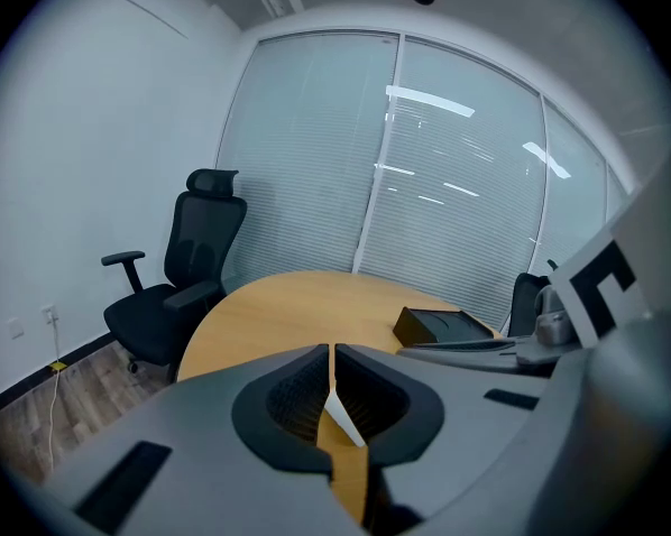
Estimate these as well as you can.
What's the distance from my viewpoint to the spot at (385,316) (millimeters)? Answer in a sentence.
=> Relative to the camera, the spot at (385,316) sits at a depth of 480 millimeters.
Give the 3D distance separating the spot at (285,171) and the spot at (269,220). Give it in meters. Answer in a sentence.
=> The spot at (285,171) and the spot at (269,220) sit about 0.298 meters from each other.
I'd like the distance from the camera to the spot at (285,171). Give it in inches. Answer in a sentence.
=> Relative to the camera, the spot at (285,171) sits at a depth of 33.3 inches.
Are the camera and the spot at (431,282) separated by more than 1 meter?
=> nope
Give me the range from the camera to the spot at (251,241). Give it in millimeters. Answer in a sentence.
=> Measured from the camera, the spot at (251,241) is 984 millimeters away.
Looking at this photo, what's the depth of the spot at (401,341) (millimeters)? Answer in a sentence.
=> From the viewpoint of this photo, the spot at (401,341) is 369 millimeters away.
